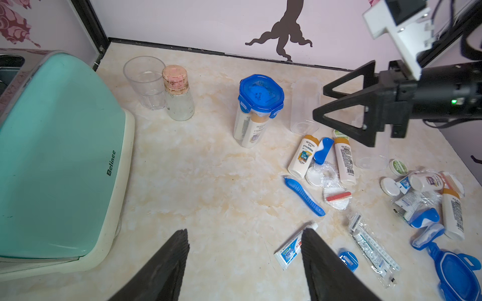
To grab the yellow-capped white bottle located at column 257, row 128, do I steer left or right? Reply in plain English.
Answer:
With respect to the fingers, the yellow-capped white bottle located at column 257, row 128 is located on the right.
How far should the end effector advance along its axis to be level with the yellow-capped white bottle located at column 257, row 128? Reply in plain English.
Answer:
The approach-axis offset between the TCP and the yellow-capped white bottle located at column 257, row 128 is 0.256 meters.
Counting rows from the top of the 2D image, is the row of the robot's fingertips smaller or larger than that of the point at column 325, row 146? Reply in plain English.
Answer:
The row number is larger for the robot's fingertips.
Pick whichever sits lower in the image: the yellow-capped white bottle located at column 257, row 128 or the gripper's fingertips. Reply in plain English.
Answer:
The gripper's fingertips are lower in the image.
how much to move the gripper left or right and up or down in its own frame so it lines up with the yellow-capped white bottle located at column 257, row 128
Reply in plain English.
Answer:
The alignment correction needed for the yellow-capped white bottle located at column 257, row 128 in the gripper frame is 0.029 meters to the right and 0.038 meters down.
